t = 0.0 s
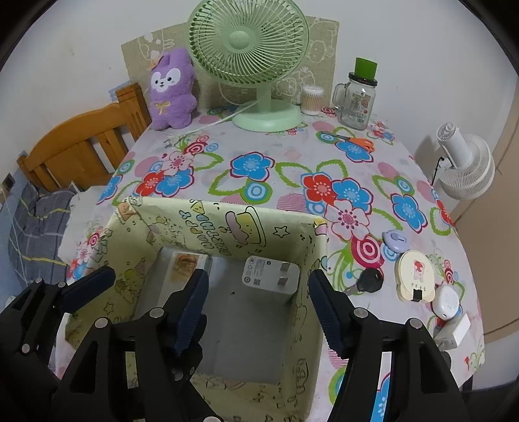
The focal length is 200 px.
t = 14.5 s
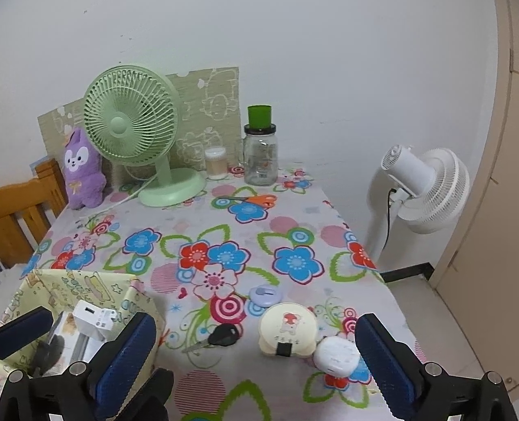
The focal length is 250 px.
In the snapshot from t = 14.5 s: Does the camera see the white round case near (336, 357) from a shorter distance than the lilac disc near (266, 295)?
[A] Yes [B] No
[A]
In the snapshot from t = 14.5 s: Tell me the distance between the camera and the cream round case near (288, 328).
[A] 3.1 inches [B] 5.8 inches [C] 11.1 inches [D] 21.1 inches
[C]
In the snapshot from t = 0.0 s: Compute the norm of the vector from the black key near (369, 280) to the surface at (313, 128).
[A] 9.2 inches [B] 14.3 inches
[B]
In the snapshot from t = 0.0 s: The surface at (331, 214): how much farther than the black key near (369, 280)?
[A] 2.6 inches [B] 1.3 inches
[A]
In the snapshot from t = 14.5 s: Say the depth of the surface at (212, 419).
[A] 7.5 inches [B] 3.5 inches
[A]
